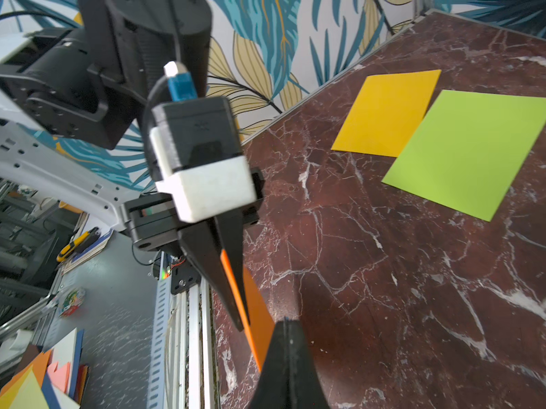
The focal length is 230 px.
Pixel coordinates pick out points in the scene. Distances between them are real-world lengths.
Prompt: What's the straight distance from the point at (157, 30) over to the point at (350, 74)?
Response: 556 mm.

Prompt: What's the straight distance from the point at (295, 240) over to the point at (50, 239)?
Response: 2562 mm.

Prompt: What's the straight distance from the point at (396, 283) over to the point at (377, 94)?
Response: 377 mm.

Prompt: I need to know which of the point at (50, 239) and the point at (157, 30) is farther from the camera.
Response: The point at (50, 239).

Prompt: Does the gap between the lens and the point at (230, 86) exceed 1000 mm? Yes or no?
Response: No.

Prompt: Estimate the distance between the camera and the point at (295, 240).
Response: 413 mm.

